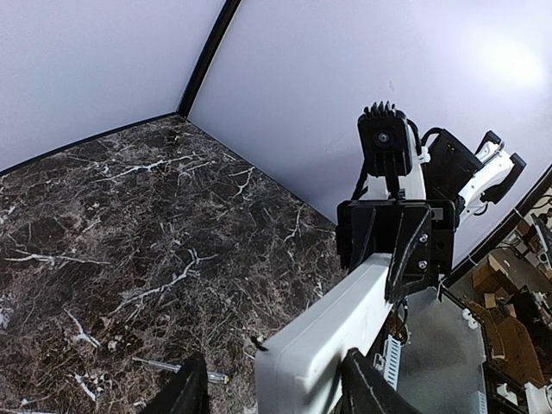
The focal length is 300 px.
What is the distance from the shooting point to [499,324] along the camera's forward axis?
1.67 metres

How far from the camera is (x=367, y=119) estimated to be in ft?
0.64

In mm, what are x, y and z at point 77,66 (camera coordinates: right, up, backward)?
(-372, 275, -447)

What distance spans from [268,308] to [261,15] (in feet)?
2.46

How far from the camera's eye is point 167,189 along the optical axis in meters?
0.59

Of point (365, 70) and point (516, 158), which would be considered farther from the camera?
point (365, 70)

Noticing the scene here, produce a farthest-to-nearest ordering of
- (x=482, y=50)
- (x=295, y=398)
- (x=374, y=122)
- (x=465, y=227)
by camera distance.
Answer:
(x=465, y=227) → (x=482, y=50) → (x=374, y=122) → (x=295, y=398)

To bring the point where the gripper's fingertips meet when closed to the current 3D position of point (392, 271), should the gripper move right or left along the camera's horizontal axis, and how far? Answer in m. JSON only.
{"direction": "right", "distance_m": 0.069}

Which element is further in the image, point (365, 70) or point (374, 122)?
point (365, 70)

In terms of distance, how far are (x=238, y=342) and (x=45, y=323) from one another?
28.1 centimetres

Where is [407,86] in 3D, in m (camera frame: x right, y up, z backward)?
(0.352, 0.308, -0.652)

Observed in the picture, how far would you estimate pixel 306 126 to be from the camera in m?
0.80

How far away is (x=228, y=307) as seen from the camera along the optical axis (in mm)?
456

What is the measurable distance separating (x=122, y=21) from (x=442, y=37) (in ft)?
2.42

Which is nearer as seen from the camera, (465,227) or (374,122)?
(374,122)

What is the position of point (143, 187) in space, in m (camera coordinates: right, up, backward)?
(-0.252, 0.042, -0.560)

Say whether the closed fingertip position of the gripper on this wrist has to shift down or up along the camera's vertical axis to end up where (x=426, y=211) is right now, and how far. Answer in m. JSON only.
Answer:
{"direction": "up", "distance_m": 0.052}

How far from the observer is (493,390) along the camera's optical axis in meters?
0.57

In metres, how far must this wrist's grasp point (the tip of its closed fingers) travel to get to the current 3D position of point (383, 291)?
0.08

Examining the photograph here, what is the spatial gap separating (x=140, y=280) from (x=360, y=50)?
714 mm

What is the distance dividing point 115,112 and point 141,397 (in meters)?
0.63

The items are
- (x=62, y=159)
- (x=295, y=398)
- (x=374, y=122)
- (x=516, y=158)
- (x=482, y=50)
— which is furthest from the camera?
(x=482, y=50)

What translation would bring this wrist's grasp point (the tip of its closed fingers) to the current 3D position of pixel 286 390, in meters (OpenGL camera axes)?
(0.003, 0.002, 0.018)

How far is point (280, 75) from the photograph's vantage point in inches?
30.33

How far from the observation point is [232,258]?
0.54 metres

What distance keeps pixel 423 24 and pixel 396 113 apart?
0.62 metres

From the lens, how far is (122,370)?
0.30 metres
